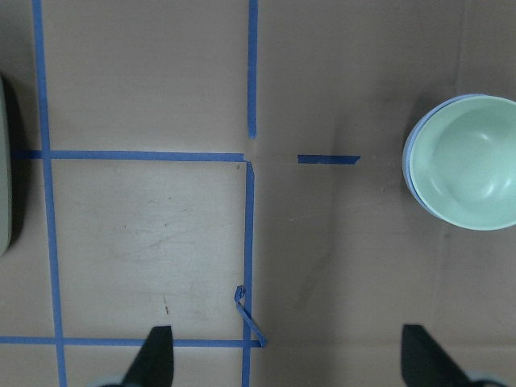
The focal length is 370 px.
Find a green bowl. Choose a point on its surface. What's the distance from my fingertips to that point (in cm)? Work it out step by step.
Where the fingertips would meet: pixel (288, 328), depth ~ 16.0 cm
Green bowl: pixel (472, 169), depth ~ 43.9 cm
Forward = object depth - fingertip depth = 43.9 - 16.0 = 27.9 cm
Right of the fingertips ~ 23.6 cm
Down from the fingertips ~ -8.6 cm
Straight-line distance = sqrt(forward**2 + right**2 + down**2) = sqrt(27.9**2 + 23.6**2 + (-8.6)**2) = 37.5 cm
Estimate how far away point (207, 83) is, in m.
0.428
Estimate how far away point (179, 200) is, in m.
0.450
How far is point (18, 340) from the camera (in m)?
0.479
